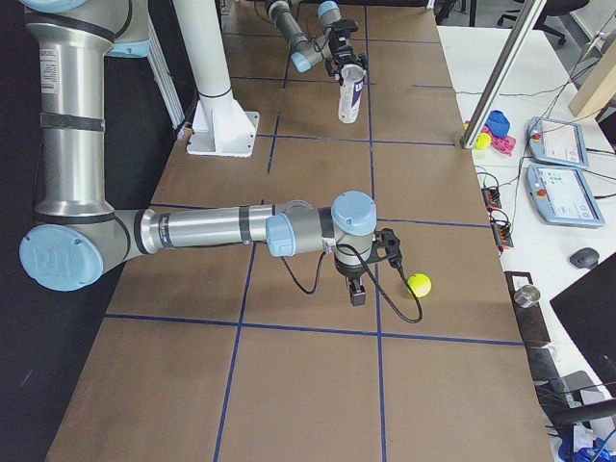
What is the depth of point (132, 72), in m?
1.24
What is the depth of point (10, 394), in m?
0.83
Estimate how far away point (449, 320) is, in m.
1.03
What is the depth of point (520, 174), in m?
1.50
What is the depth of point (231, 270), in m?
1.12
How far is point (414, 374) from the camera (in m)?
0.94
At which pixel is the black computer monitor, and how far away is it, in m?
(587, 309), 0.882 m
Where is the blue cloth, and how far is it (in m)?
(499, 124), 1.648 m
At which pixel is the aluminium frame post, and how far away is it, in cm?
(529, 16), 101.9 cm
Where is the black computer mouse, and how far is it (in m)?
(587, 258), 1.233 m
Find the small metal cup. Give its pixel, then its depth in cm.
(528, 295), 108.2 cm
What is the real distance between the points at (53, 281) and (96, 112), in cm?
28.2
